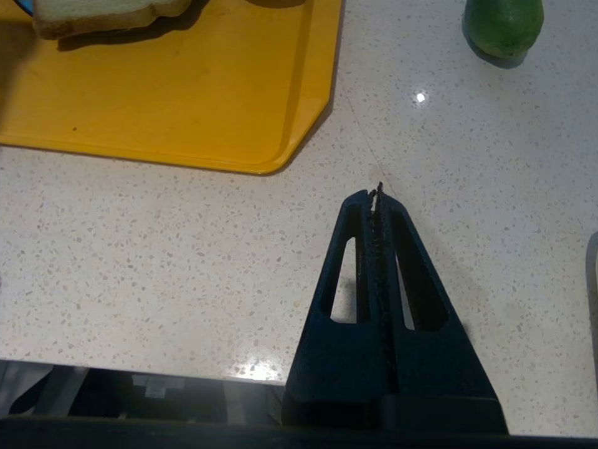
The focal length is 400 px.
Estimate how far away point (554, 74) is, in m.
0.39
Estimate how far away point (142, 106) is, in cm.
36.0
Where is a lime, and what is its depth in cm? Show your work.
Pixel: (503, 22)
Edge pixels: (466, 29), (541, 29)
Span in the image = 541 - 466 = 75 px
Actual span ~ 6.4 cm
Depth = focal length * actual span / span in the image = 400 * 6.4 / 75 = 34.1 cm
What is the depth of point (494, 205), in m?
0.35
